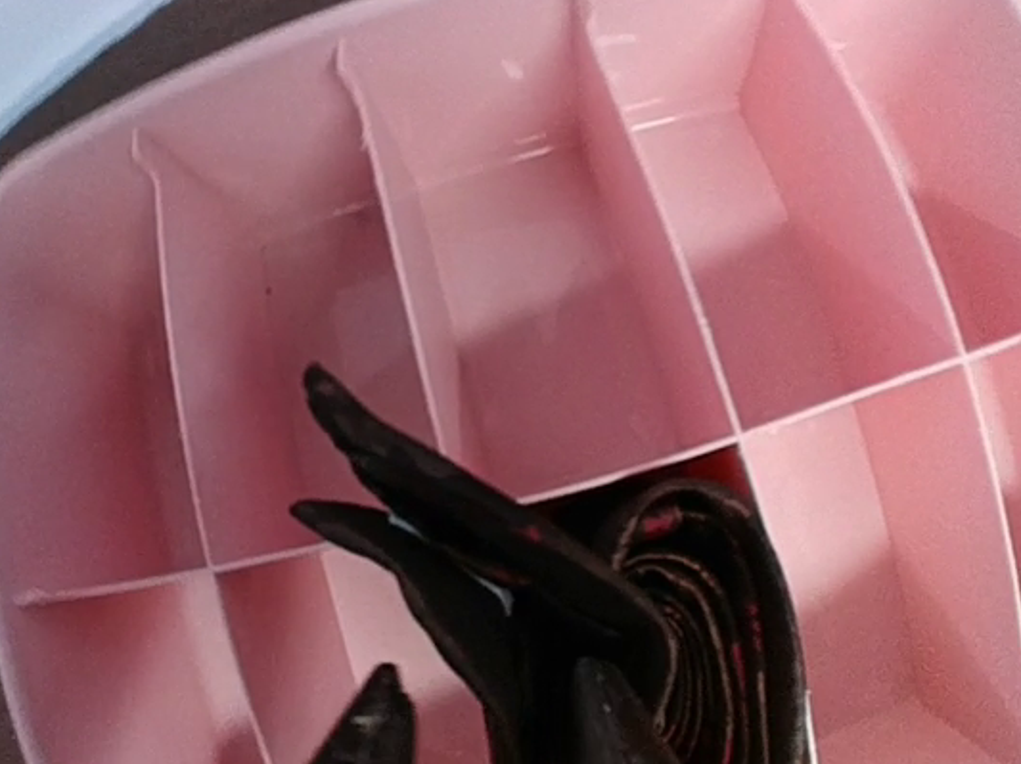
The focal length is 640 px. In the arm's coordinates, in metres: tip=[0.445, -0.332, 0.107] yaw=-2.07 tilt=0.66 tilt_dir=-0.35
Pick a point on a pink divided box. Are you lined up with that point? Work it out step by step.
Pink divided box: pixel (713, 198)
Where the gripper would land if lowered straight down: (493, 688)
Gap right in the image ≈ 0.063 m
Gap up in the image ≈ 0.125 m
Image right, in the arm's axes = (cos(yaw), sin(yaw)) = (cos(-2.07), sin(-2.07)) = (-0.479, -0.878)
Image up, in the arm's axes = (-sin(yaw), cos(yaw)) = (0.878, -0.479)
Move = gap right · image right + gap up · image up = 0.063 · (-0.479, -0.878) + 0.125 · (0.878, -0.479) = (0.080, -0.115) m
Target = tip + move = (0.445, -0.332) + (0.080, -0.115) = (0.525, -0.447) m
Length of the move = √(0.080² + (-0.115)²) = 0.140 m
Lined up (within 0.02 m)? 0.140 ≥ 0.02, so no
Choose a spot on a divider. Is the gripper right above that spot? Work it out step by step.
Divider: pixel (566, 360)
Where the gripper would land if lowered straight down: (493, 688)
Gap right in the image ≈ 0.011 m
Gap up in the image ≈ 0.073 m
Image right, in the arm's axes = (cos(yaw), sin(yaw)) = (cos(-2.07), sin(-2.07)) = (-0.479, -0.878)
Image up, in the arm's axes = (-sin(yaw), cos(yaw)) = (0.878, -0.479)
Move = gap right · image right + gap up · image up = 0.011 · (-0.479, -0.878) + 0.073 · (0.878, -0.479) = (0.059, -0.045) m
Target = tip + move = (0.445, -0.332) + (0.059, -0.045) = (0.504, -0.377) m
Length of the move = √(0.059² + (-0.045)²) = 0.074 m
Lined up (within 0.02 m)? 0.074 ≥ 0.02, so no
